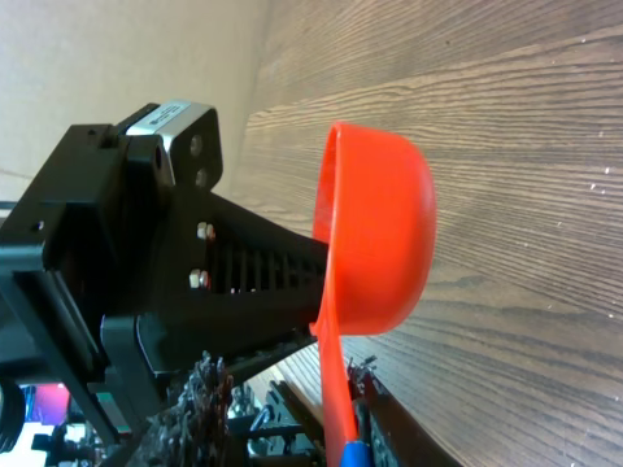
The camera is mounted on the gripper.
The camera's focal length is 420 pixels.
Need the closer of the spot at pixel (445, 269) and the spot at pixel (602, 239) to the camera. The spot at pixel (602, 239)
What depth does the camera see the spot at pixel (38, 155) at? Roughly 68cm
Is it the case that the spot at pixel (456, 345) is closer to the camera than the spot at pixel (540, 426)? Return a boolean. False
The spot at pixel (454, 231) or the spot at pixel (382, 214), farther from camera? The spot at pixel (454, 231)
